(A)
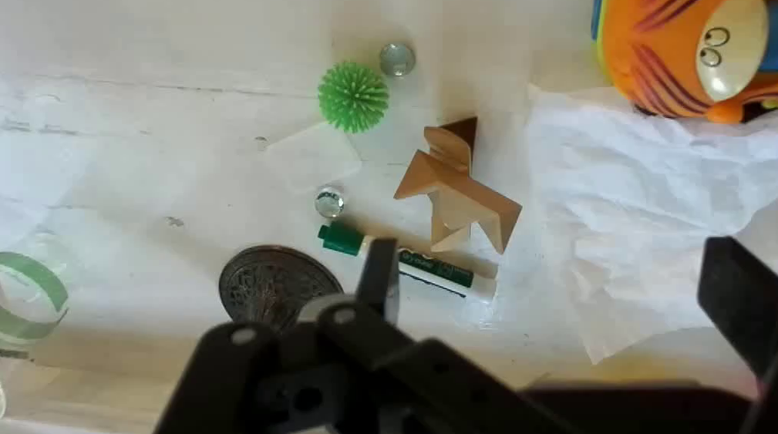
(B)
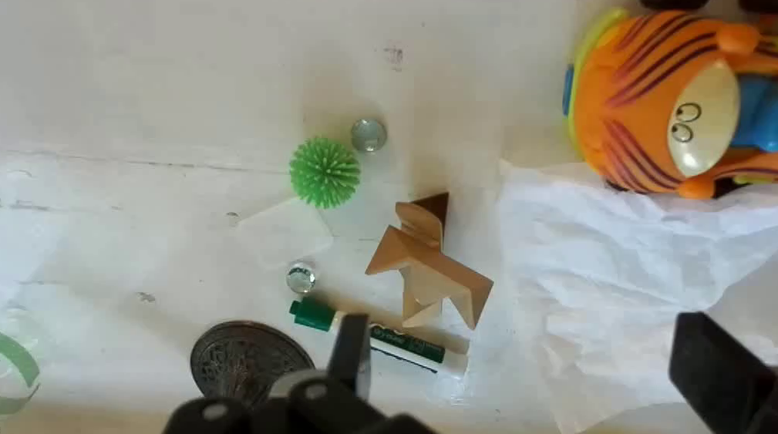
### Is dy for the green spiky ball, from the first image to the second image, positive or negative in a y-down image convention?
Positive

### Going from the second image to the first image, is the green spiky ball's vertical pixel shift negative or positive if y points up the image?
Positive

